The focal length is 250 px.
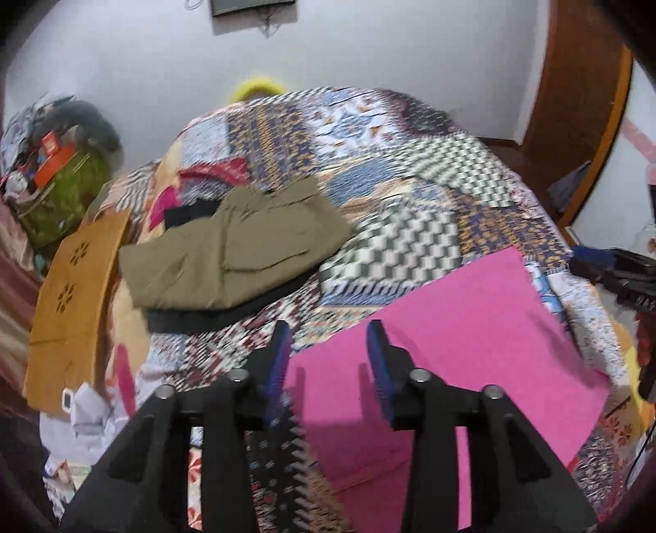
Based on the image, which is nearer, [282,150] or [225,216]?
[225,216]

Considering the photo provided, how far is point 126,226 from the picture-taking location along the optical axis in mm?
460

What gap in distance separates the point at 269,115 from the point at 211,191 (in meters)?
0.26

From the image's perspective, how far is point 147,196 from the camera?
0.60 m

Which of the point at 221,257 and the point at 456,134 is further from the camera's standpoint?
the point at 456,134

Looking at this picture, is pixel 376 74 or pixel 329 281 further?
pixel 376 74

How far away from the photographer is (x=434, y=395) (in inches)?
2.55

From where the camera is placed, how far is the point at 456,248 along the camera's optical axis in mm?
298

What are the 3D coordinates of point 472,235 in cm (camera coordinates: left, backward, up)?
(-20.0, -30.9, 4.0)

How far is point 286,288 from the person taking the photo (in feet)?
1.03

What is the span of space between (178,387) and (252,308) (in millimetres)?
143

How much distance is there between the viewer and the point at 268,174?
1.623ft

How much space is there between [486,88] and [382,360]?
2.11 m

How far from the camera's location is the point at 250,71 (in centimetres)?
96.0

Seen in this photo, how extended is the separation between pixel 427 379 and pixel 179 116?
4.967ft

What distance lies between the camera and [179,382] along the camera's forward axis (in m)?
0.24

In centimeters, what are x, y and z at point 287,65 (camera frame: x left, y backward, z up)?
(21.6, -99.1, 102.3)

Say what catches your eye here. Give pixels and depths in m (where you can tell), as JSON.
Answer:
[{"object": "patchwork bedspread", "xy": [410, 230], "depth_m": 0.283}, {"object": "olive folded garment", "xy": [234, 250], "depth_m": 0.337}, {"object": "pink pants", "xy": [443, 361]}]
